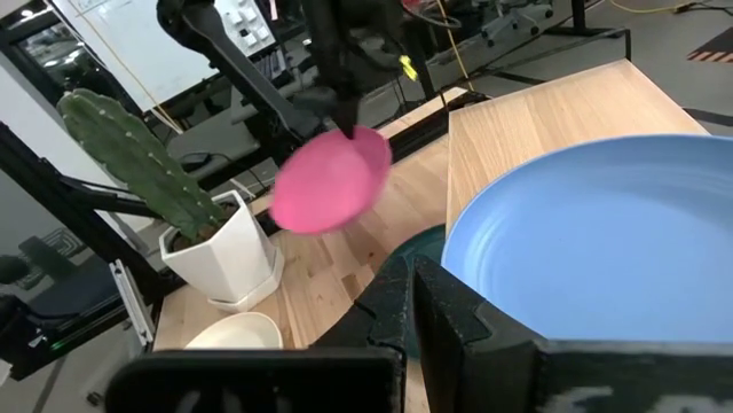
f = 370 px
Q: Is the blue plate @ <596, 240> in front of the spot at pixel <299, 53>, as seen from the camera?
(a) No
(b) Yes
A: b
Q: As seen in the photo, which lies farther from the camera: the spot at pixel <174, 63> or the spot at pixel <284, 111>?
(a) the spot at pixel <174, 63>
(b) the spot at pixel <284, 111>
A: a
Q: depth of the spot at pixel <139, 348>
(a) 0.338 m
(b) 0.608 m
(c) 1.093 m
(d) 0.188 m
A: b
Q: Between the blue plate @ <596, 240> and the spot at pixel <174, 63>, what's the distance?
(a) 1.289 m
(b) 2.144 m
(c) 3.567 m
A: c
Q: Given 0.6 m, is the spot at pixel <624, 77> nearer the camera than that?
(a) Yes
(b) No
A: a
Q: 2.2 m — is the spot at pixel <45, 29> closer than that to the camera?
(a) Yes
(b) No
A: b
